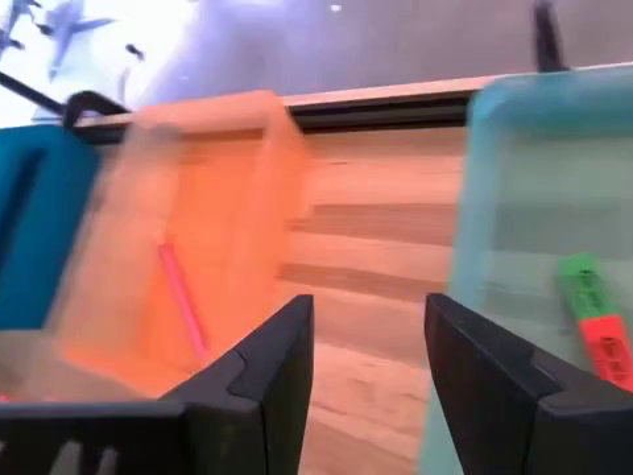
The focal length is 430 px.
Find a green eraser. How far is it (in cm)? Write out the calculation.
Location: (587, 298)
Endpoints: (571, 255), (596, 316)
Size in pixels = sqrt((596 - 571)^2 + (316 - 255)^2) = 66 px
Real size: about 3.9 cm
Distance = focal length * real size / size in pixels = 430 * 3.9 / 66 = 25.4 cm
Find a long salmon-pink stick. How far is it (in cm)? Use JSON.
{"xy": [172, 265], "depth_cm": 43.3}
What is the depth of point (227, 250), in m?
0.415
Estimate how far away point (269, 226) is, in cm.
35.4
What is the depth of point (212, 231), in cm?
43.2
